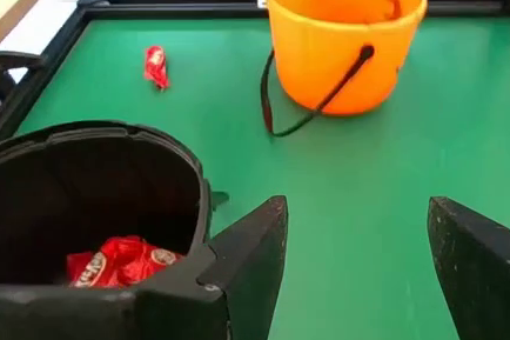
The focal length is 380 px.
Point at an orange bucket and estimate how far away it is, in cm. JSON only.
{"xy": [347, 5], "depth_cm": 50.6}
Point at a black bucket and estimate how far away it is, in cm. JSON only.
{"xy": [86, 181], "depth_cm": 28.7}
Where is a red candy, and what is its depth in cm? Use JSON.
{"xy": [156, 74], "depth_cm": 49.9}
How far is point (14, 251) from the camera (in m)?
0.27
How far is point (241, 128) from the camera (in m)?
0.45
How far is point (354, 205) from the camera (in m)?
0.38
